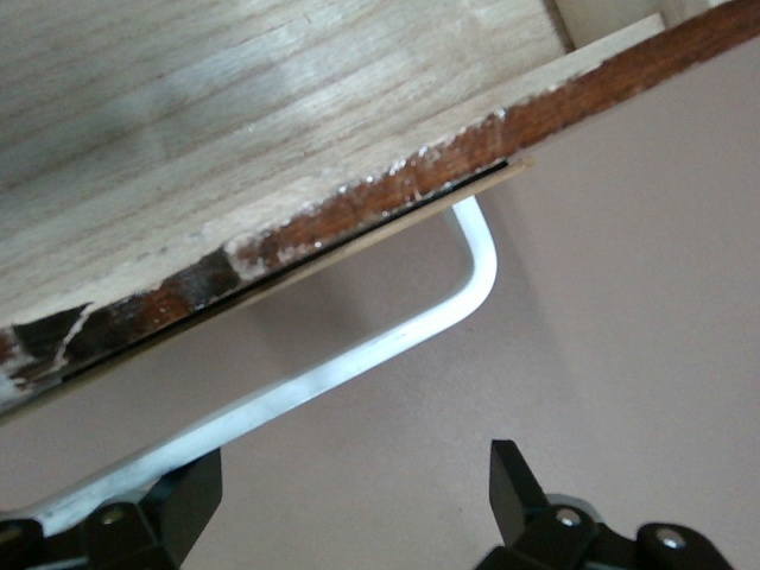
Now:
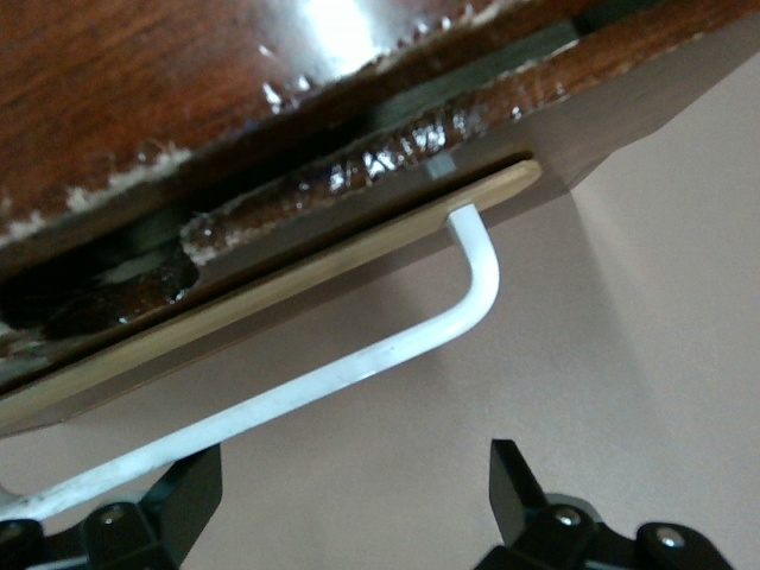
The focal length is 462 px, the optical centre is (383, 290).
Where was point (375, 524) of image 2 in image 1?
[277, 357]
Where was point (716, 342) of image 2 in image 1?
[577, 174]
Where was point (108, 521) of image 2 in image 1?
on the gripper
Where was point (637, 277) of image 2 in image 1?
hidden
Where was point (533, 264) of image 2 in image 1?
hidden
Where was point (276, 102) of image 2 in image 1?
moved
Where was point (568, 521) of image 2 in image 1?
on the gripper
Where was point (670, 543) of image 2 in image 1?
on the gripper
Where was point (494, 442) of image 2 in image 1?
on the gripper
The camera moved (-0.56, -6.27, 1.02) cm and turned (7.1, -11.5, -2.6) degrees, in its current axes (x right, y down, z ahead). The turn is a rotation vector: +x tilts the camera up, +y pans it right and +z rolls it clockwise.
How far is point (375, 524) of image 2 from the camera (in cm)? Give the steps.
In image 1: (277, 357)
Lens distortion: small
Corrected for the turn = (277, 357) rotated by (-7.1, 11.5, 2.6) degrees = (366, 412)
Shift in y = 412 − 524 = -112 px
Pixels from centre = 412 − 290 = 122 px
Depth = (focal length × move down − pixels from centre × move ahead) ÷ shift = (462 × (-6.27) − 122 × 1.02) ÷ (-112) = (-2896.74 − 124.44) ÷ (-112) = -3021.18 ÷ (-112) = 27.0 cm
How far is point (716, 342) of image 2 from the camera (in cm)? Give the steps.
In image 1: (577, 174)
Lens distortion: small
Corrected for the turn = (577, 174) rotated by (-7.1, 11.5, 2.6) degrees = (696, 236)
Shift in y = 236 − 342 = -106 px
Pixels from centre = 236 − 290 = -54 px
Depth = (focal length × move down − pixels from centre × move ahead) ÷ shift = (462 × (-6.27) − (-54) × 1.02) ÷ (-106) = (-2896.74 − (-55.08)) ÷ (-106) = -2841.66 ÷ (-106) = 26.8 cm
